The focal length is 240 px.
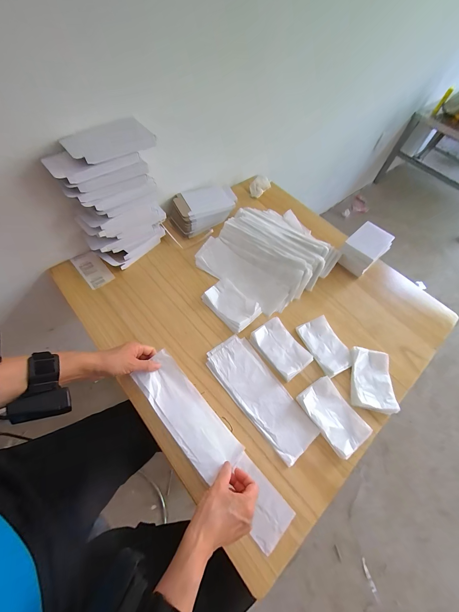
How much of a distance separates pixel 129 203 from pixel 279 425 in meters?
0.556

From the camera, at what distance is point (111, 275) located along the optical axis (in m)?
0.607

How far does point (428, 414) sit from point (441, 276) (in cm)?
73.9

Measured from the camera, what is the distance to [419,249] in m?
1.533

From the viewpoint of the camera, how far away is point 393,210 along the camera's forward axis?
1591mm

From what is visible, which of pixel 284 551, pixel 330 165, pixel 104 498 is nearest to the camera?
pixel 284 551

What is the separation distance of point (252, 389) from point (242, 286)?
25.5 cm

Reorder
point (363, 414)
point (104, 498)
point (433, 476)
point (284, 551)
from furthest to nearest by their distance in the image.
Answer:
point (433, 476) > point (363, 414) > point (104, 498) > point (284, 551)

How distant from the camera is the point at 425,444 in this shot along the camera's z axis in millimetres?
892

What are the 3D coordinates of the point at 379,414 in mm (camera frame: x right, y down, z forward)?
(309, 223, 491)

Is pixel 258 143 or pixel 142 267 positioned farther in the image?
pixel 258 143

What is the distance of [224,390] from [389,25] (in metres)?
1.148

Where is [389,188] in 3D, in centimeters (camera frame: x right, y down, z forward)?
(105.6, -77.2, 157.2)

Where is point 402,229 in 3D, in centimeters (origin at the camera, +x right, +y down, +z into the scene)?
(114.4, -50.7, 157.8)

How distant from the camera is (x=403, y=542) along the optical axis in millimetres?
751

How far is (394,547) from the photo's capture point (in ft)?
2.453

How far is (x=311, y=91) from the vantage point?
706 mm

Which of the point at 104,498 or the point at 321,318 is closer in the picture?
the point at 104,498

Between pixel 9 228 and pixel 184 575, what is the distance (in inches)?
24.02

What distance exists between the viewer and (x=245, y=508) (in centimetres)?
33.4

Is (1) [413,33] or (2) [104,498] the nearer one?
(2) [104,498]

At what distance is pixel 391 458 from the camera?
867 mm

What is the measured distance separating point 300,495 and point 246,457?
0.106 m
